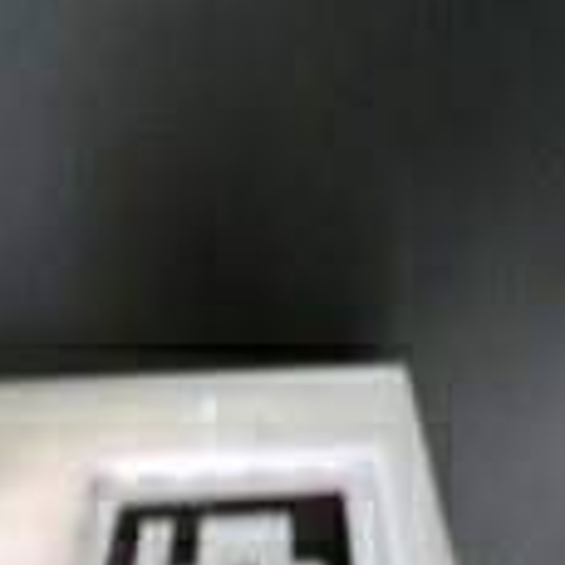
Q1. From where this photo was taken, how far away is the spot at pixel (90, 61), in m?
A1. 0.092 meters

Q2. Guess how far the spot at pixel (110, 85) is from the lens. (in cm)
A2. 9.3 centimeters

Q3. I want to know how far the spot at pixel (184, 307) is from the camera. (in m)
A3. 0.098 meters

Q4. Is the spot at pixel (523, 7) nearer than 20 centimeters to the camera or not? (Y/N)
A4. Y

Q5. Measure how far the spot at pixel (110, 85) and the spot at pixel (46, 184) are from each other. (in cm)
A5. 1.0 centimeters

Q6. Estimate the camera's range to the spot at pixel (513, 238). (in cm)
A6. 9.9 centimeters

